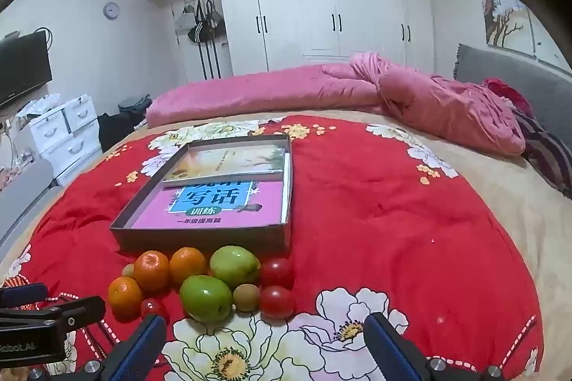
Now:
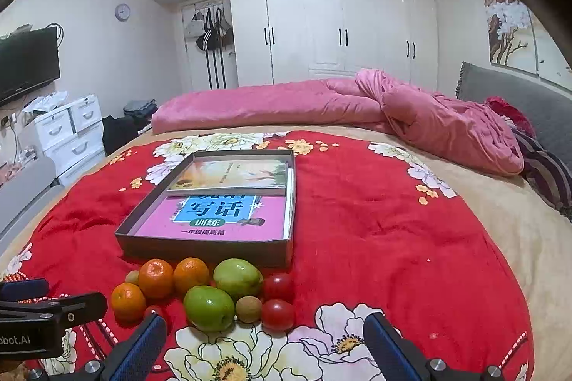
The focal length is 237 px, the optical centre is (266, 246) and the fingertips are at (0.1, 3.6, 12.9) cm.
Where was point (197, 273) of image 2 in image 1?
[193, 263]
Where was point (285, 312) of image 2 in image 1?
[284, 298]
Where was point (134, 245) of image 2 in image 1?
[130, 238]
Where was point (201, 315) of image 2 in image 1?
[198, 306]
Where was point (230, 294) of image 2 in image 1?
[227, 282]
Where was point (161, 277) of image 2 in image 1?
[156, 268]
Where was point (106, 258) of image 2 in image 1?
[103, 255]
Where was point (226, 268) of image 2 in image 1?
[222, 256]
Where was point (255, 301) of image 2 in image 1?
[253, 289]
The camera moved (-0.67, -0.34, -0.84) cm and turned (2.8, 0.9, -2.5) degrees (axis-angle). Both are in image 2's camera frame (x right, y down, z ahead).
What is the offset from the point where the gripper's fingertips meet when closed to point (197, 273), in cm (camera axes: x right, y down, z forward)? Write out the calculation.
Match in image 1: (193, 263)
Lens distortion: small
Corrected for the turn = (193, 263) rotated by (-2.8, -0.9, 2.5) degrees = (188, 271)
Parallax in x = 188 − 197 = -9 px, too small to triangulate
Depth by eye ≈ 23.3 cm
Right of the camera ≈ -7.0 cm
Down from the camera ≈ 2.8 cm
Offset = (right, down, depth) − fingertips = (-7.0, 2.8, 23.3) − (0.1, 3.6, 12.9) = (-7.1, -0.8, 10.4) cm
Between the fingers? no
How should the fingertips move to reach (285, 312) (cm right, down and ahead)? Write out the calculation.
Match in image 1: (284, 298)
Lens distortion: small
Corrected for the turn = (284, 298) rotated by (-2.8, -0.9, 2.5) degrees = (278, 311)
Parallax in x = 278 − 285 = -7 px, too small to triangulate
Depth by eye ≈ 19.8 cm
Right of the camera ≈ 1.7 cm
Down from the camera ≈ 5.7 cm
Offset = (right, down, depth) − fingertips = (1.7, 5.7, 19.8) − (0.1, 3.6, 12.9) = (1.6, 2.1, 6.9) cm
Between the fingers? no
